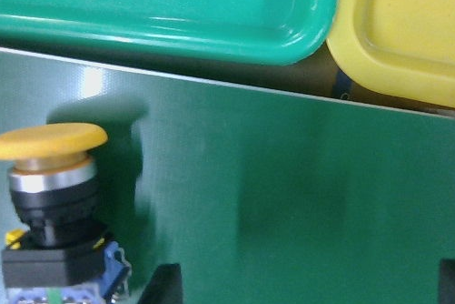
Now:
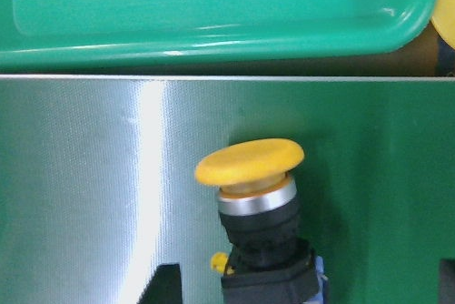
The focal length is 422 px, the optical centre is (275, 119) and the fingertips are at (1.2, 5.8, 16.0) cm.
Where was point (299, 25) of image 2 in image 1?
[206, 26]
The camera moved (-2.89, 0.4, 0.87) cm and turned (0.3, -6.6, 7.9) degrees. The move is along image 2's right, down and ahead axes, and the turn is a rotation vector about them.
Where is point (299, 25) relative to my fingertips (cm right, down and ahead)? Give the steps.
Same point in image 1: (206, 26)
Lens distortion: small
Without the rotation = (206, 26) rotated by (-0.3, 6.6, -7.9) degrees = (243, 36)
Parallax in x = 243 − 299 = -56 px
Pixels from centre = 243 − 275 = -32 px
Depth = (focal length × move right − pixels from centre × move ahead) ÷ parallax = (422 × (-2.89) − (-32) × 0.87) ÷ (-56) = (-1219.58 − (-27.84)) ÷ (-56) = -1191.74 ÷ (-56) = 21.3 cm
Right of the camera = (x − centre x) × depth ÷ focal length = (299 − 275) × 21.3 ÷ 422 = 1.2 cm
Down from the camera = (y − centre y) × depth ÷ focal length = (25 − 119) × 21.3 ÷ 422 = -4.7 cm
Offset = (right, down, depth) − fingertips = (1.2, -4.7, 21.3) − (1.2, 5.8, 16.0) = (0.0, -10.5, 5.3) cm
If I closed now, would that point be between the fingertips? no
